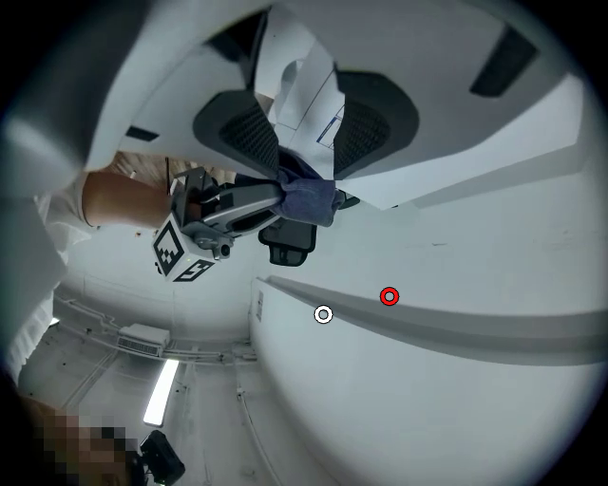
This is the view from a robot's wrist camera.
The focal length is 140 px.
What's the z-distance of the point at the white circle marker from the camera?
around 1.079 metres
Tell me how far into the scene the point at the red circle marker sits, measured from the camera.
around 0.798 metres
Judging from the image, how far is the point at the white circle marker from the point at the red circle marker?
around 0.532 metres
